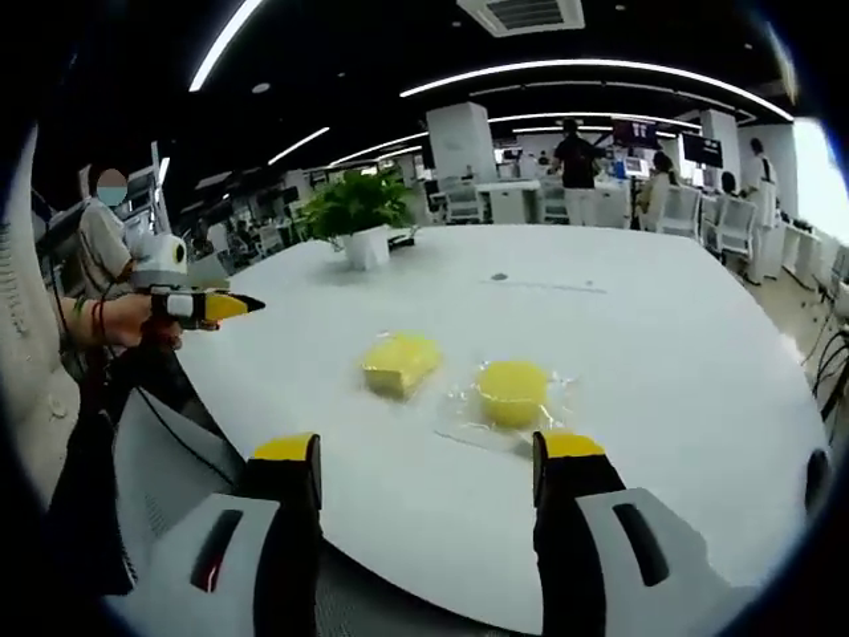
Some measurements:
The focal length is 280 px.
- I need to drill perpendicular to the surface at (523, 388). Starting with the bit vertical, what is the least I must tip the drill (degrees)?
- 5°
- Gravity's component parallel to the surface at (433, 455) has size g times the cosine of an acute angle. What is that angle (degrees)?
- 90°
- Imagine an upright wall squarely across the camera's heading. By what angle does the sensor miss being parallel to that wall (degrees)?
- 28°
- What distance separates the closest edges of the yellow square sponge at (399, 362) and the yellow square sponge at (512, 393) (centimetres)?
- 9.0 centimetres
